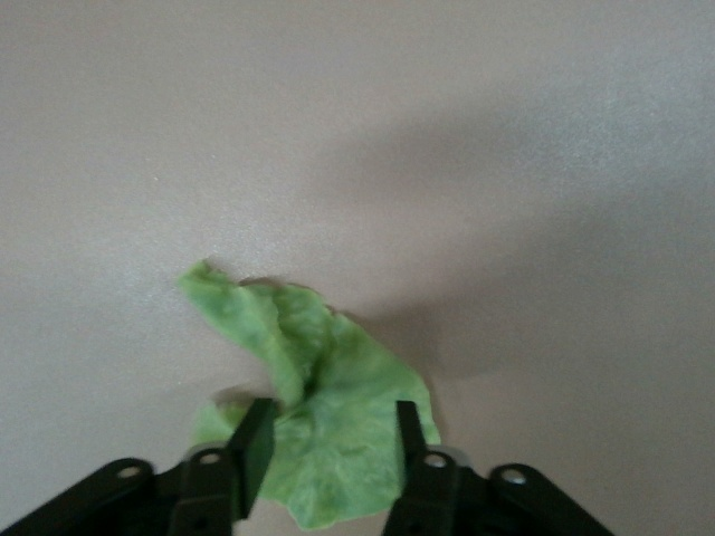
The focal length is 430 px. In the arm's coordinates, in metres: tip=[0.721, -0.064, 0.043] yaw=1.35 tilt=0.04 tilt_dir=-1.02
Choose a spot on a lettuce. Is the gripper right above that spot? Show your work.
Lettuce: at (307, 408)
Spot straight below the gripper: (341, 393)
Error right in the image ≈ -0.017 m
Error up in the image ≈ -0.007 m
Image right, in the arm's axes = (cos(yaw), sin(yaw)) = (cos(1.35), sin(1.35)) = (0.219, 0.976)
Image up, in the arm's axes = (-sin(yaw), cos(yaw)) = (-0.976, 0.219)
Move = error right × image right + error up × image up = -0.017 × (0.219, 0.976) + (-0.007) × (-0.976, 0.219) = (0.003, -0.018) m
Goal = tip + move = (0.721, -0.064) + (0.003, -0.018) = (0.724, -0.082) m
Length of the move = √(0.003² + (-0.018)²) = 0.018 m
Lined up (within 0.02 m)? 0.018 < 0.02, so yes
